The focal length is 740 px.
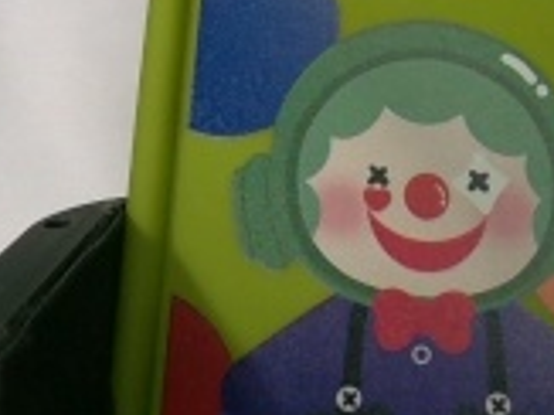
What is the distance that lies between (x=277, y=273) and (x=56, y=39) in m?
0.112

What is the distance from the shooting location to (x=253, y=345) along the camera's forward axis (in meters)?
0.082

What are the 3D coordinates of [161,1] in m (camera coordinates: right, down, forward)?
(-0.014, -0.025, 0.089)

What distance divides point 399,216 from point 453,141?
0.035ft

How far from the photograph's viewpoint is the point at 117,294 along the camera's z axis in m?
0.084

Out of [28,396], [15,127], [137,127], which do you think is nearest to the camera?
[28,396]

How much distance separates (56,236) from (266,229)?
0.074 feet

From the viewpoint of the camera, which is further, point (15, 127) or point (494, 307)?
point (15, 127)

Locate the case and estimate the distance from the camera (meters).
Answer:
[419,32], 0.086 meters

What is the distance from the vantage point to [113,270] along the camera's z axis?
8.3cm

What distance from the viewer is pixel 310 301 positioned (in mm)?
82

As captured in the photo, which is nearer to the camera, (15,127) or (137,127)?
(137,127)

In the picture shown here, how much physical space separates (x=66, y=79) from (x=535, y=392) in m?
0.128

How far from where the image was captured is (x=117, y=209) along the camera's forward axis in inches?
3.42

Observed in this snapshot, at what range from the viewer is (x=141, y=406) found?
8.2cm

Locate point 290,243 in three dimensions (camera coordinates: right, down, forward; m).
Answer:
(0.002, 0.004, 0.084)

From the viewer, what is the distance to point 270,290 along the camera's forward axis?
0.083 m

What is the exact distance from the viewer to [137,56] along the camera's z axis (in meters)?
0.169
